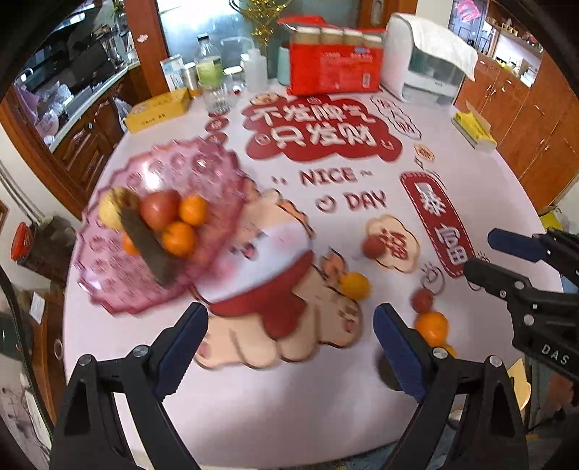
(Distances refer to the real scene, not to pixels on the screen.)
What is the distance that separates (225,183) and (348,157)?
227mm

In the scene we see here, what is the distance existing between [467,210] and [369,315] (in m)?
0.30

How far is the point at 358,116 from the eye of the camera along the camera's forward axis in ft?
1.51

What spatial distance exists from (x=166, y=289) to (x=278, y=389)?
6.34 inches

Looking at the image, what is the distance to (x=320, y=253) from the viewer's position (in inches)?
11.22

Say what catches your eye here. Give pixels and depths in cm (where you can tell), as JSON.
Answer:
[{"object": "dark cucumber", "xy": [144, 245], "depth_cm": 23.3}, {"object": "red apple", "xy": [159, 209], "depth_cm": 25.4}, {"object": "pink glass fruit plate", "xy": [108, 289]}]

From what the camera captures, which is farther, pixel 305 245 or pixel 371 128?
pixel 371 128

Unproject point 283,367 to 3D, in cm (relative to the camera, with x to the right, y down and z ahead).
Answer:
(-0.7, 14.6, 21.5)

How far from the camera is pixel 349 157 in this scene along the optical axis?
0.38 metres

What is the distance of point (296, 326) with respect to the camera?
0.784 ft

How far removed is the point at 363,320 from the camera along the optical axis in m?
0.24

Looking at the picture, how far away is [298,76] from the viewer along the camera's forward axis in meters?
0.45

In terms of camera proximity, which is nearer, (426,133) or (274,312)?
(274,312)

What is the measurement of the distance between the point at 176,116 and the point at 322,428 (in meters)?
0.70

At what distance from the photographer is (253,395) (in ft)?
0.65

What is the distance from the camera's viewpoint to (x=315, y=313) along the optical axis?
0.25 m

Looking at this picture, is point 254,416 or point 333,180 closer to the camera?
point 254,416

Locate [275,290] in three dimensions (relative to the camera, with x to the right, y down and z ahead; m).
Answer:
(-0.017, 0.067, 0.260)
